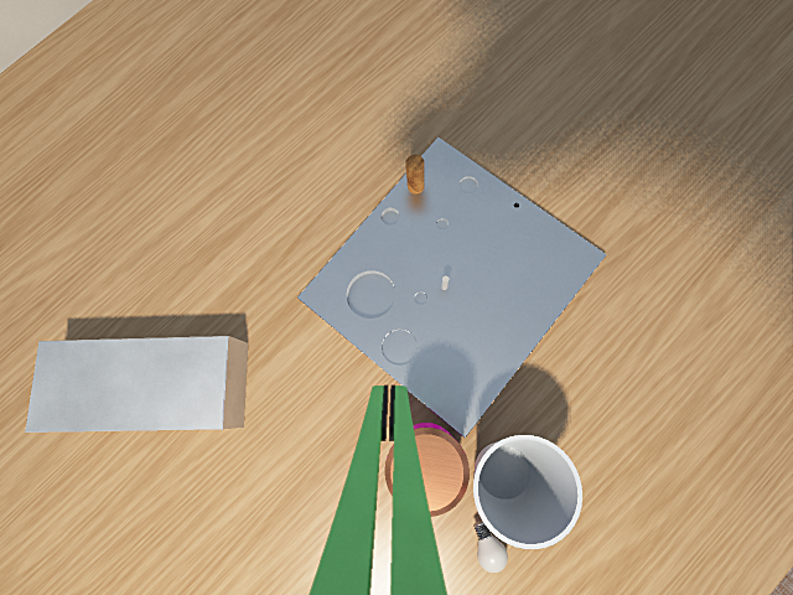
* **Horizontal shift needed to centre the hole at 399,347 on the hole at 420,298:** 49 mm
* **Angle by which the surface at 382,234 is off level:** 0°
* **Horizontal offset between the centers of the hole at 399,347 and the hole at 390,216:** 128 mm
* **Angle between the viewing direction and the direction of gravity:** 14°
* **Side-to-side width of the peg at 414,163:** 17 mm
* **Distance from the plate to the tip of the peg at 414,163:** 46 mm
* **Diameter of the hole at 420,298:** 12 mm
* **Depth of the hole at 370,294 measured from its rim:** 9 mm
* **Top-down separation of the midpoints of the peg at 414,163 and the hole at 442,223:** 47 mm
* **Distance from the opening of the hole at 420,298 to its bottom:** 3 mm
